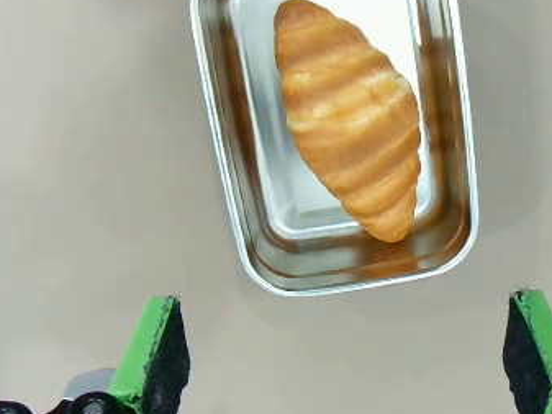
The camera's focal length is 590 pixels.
- closer to camera (the point at [423, 113] vs the point at [254, 316]): the point at [423, 113]
- viewer distance to the open container seen at [266, 175]: 13.8 inches
- sensor-to-point at [446, 36] distance: 11.6 inches
- the point at [43, 27] vs the point at [285, 298] closest: the point at [43, 27]
- closer: the point at [529, 23] or the point at [195, 210]: the point at [529, 23]
